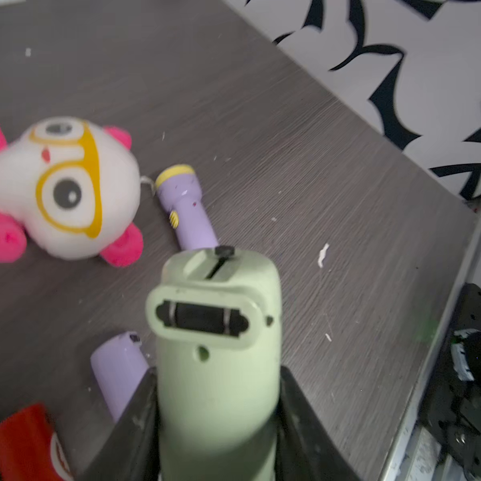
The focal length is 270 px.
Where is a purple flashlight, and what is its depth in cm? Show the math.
Position in the image: (179, 193)
Opposite edges: (169, 216), (201, 203)
Apparent size = √((201 − 169)² + (216 − 203)²) = 35 px
Real size ≈ 3.6 cm
Distance from the camera = focal length × real size / apparent size = 270 × 3.6 / 35 = 27.8 cm
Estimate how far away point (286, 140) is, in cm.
41.2
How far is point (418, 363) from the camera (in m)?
0.299
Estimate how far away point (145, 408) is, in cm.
7.3
